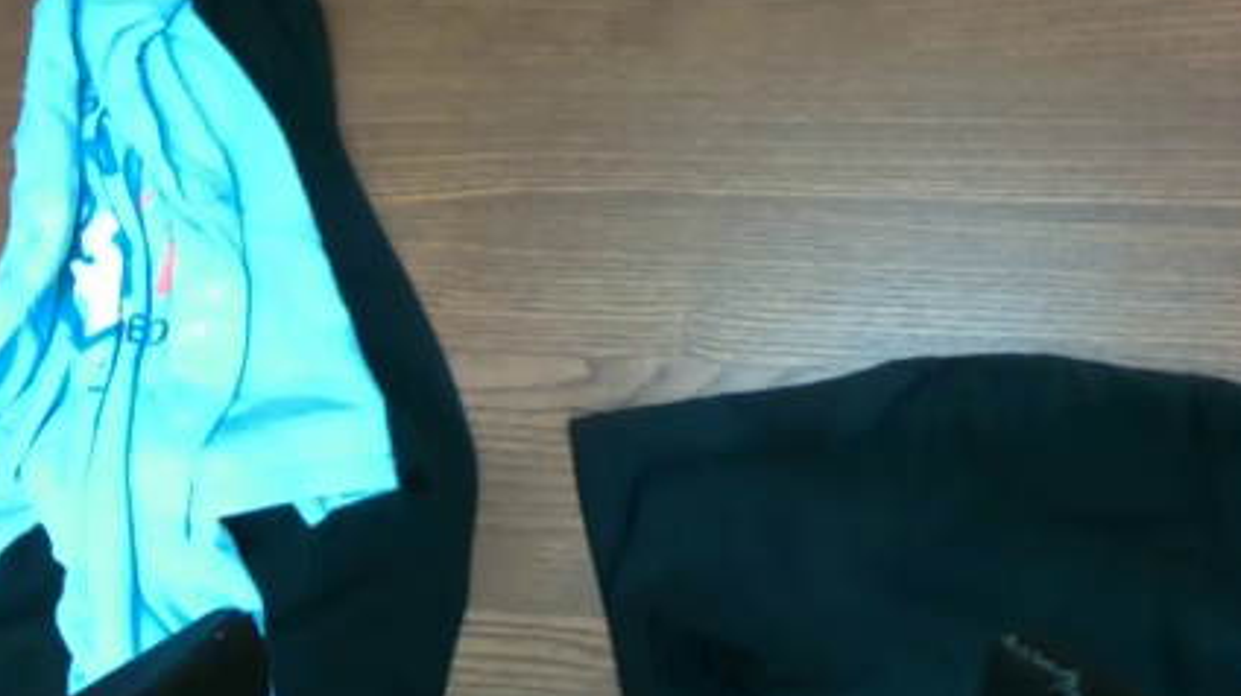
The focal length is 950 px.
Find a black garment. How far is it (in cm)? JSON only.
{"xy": [850, 524], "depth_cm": 43.3}
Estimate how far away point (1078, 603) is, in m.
0.425
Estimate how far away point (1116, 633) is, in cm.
42.2
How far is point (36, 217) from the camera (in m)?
0.450
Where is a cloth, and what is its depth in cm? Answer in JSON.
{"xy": [147, 402], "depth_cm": 43.1}
